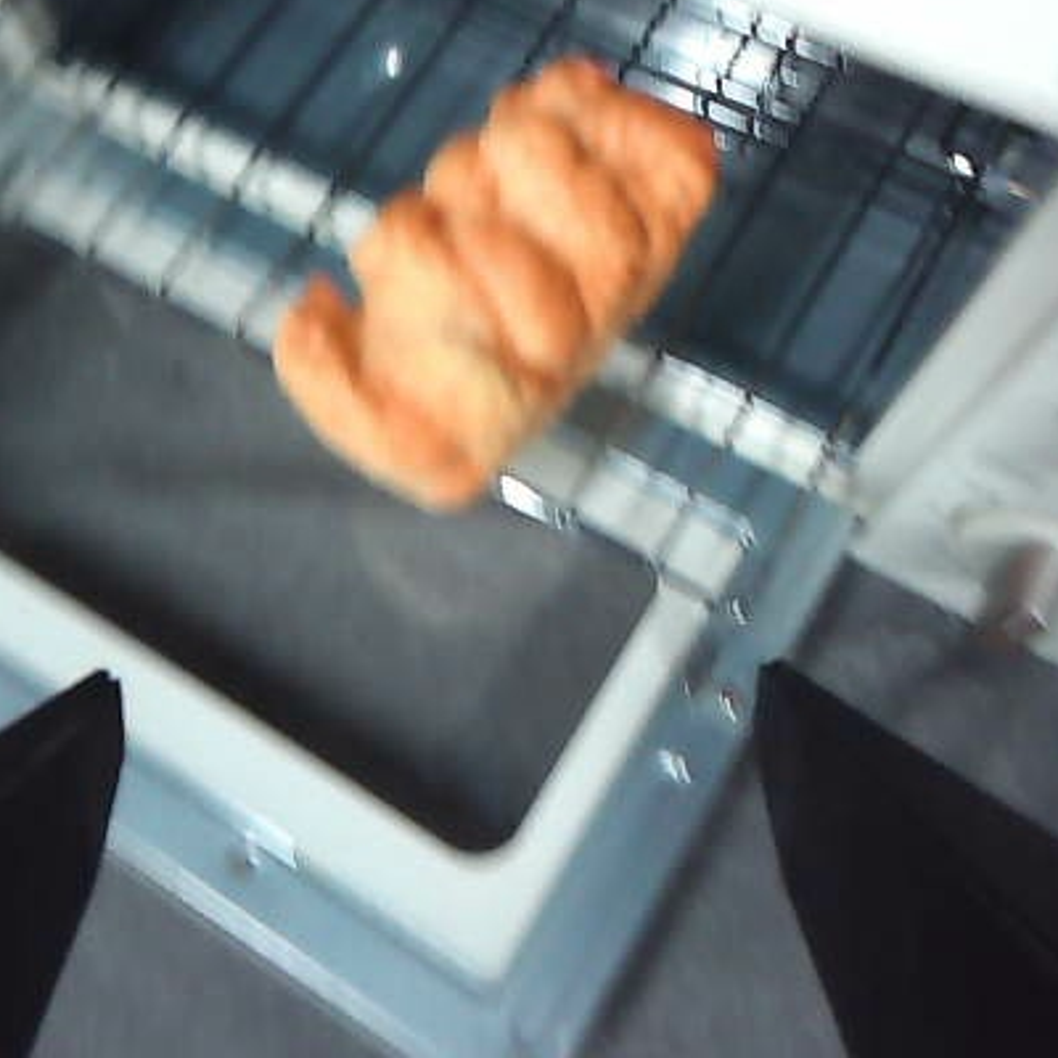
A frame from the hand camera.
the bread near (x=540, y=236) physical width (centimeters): 5
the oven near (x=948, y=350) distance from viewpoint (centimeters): 21
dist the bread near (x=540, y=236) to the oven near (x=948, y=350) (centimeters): 8
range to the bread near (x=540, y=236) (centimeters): 25
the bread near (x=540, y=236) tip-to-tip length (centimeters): 10
